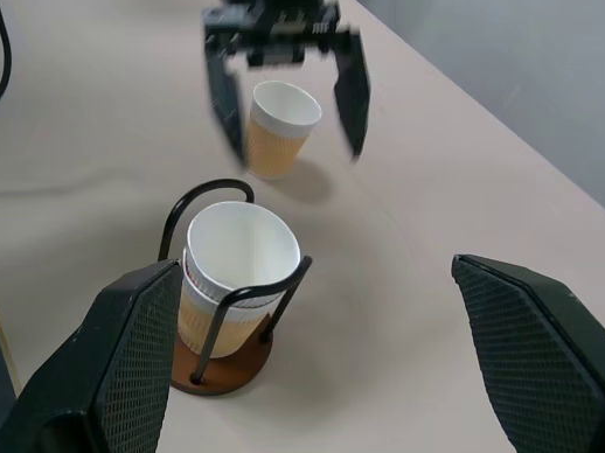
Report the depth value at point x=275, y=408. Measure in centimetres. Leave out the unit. 33.6
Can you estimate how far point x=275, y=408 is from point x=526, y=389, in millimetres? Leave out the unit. 282
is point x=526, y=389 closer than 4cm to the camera no
